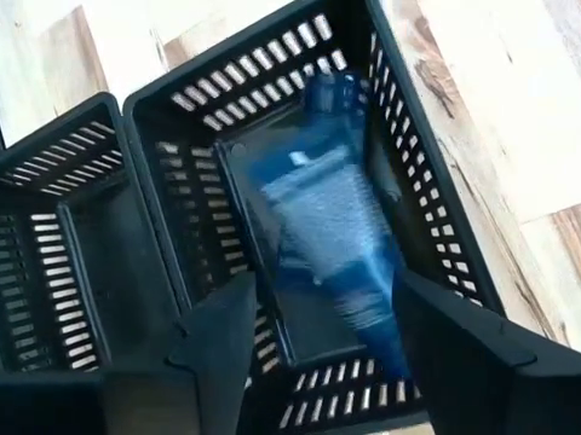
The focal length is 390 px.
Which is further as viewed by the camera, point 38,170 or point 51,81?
point 51,81

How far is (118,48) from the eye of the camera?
24.0cm

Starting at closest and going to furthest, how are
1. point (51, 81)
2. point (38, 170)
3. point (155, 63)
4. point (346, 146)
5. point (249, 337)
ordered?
point (249, 337) < point (346, 146) < point (38, 170) < point (155, 63) < point (51, 81)

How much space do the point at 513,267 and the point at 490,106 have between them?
70mm

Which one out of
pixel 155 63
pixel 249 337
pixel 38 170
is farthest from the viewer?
pixel 155 63

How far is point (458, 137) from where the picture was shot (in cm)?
17.4

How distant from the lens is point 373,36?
0.139 m

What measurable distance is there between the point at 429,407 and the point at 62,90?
0.276 meters

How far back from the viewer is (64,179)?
0.220 metres

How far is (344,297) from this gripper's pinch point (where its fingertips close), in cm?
6.7

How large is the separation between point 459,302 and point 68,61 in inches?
10.82

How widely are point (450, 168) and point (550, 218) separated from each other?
0.045 m

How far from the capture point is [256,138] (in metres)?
0.200

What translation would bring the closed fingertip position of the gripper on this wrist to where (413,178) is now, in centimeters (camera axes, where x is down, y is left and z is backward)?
(-3.4, -3.6, -4.4)

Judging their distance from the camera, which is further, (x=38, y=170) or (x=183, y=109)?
(x=38, y=170)

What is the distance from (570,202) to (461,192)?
0.042 meters

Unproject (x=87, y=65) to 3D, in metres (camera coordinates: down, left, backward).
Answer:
(-0.096, 0.128, -0.248)

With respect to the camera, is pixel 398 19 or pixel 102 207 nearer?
pixel 398 19

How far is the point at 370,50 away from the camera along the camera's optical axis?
145mm

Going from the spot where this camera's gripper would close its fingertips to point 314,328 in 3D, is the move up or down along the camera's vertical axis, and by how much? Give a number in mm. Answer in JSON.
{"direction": "down", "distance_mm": 36}

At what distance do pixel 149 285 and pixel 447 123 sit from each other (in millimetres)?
181

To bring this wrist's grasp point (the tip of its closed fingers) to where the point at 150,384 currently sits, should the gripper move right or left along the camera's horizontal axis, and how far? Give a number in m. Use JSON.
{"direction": "left", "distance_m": 0.027}

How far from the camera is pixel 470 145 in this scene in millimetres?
173

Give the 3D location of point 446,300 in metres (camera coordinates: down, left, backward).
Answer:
(0.018, -0.034, -0.084)

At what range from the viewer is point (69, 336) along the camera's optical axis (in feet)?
0.741

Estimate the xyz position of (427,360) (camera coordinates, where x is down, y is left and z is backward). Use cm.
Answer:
(3.1, -3.0, -8.4)

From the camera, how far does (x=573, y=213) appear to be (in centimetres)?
15.9
